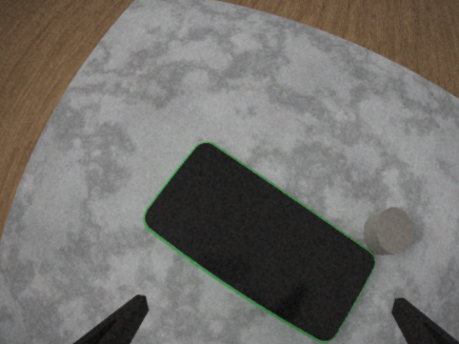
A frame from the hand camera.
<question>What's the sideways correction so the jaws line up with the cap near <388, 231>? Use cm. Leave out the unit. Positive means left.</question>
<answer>-8.2</answer>
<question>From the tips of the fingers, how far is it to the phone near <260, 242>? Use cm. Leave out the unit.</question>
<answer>7.2</answer>
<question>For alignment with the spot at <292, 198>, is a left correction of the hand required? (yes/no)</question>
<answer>No</answer>
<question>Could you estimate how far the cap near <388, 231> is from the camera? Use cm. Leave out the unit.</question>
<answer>18.1</answer>
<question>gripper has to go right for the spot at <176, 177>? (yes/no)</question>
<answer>No</answer>
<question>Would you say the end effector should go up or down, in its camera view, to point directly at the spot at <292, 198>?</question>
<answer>up</answer>
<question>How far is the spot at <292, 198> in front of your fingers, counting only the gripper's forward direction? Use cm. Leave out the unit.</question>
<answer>8.9</answer>
